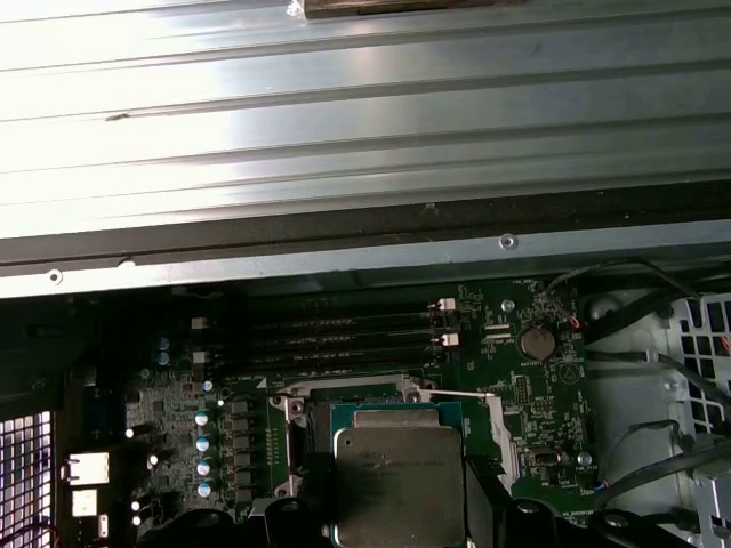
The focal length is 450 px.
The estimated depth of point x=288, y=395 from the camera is 10.8 inches.
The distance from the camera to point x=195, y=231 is 5.4 inches.
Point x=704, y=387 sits 10.0 inches from the camera.
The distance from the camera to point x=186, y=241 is 5.3 inches.
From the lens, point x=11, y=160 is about 12.8 inches away.
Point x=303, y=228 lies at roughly 5.3 inches from the camera.
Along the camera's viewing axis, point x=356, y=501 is 5.5 inches out.
